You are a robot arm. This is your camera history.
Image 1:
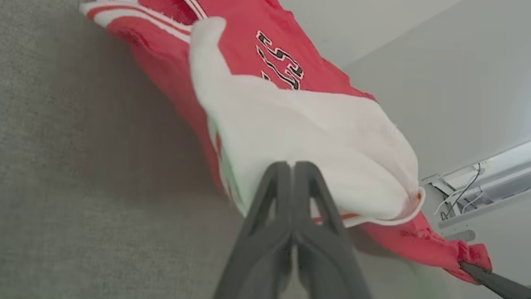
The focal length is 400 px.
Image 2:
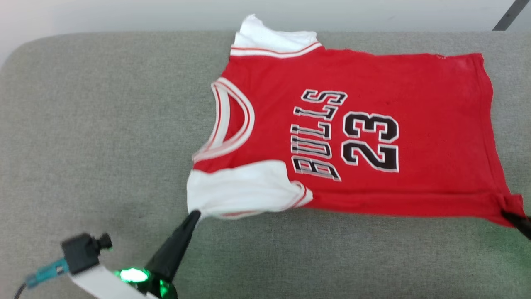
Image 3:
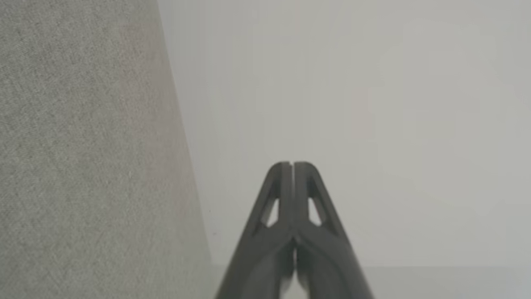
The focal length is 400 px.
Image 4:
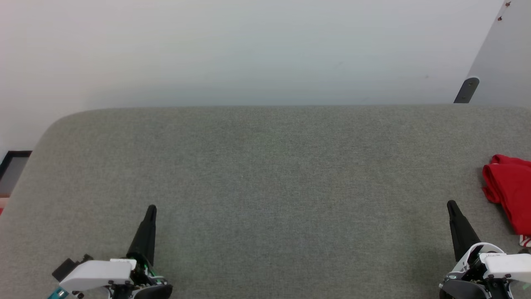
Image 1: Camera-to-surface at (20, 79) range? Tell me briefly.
Depth: 174 millimetres.
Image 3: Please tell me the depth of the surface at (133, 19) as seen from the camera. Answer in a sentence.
The depth is 311 millimetres.
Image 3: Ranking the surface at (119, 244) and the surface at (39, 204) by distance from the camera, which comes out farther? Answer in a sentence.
It would be the surface at (119, 244).
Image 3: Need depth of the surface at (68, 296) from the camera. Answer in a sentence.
It's roughly 231 millimetres from the lens.
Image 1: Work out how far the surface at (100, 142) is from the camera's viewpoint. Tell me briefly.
Approximately 191 millimetres.
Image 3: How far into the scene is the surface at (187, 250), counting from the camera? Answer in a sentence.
Its depth is about 440 millimetres.
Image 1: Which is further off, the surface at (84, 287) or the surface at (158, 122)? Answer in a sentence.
That's the surface at (158, 122).
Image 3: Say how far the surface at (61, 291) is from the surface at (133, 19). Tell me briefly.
198 millimetres
